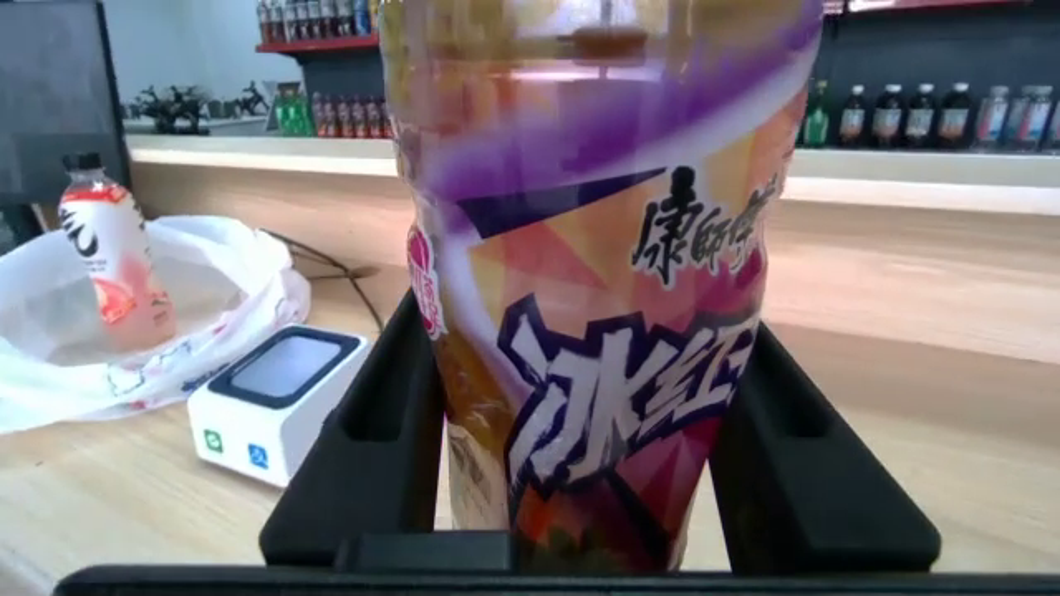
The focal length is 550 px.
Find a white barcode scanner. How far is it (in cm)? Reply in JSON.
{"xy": [262, 404], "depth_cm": 38.3}
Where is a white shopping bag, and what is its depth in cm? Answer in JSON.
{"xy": [234, 283], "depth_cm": 67.0}
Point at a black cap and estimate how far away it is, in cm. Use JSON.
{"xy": [83, 163], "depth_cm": 53.8}
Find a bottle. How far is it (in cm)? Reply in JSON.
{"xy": [101, 217], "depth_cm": 54.1}
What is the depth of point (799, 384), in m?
0.088
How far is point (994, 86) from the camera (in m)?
1.404
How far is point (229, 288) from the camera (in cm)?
67.4
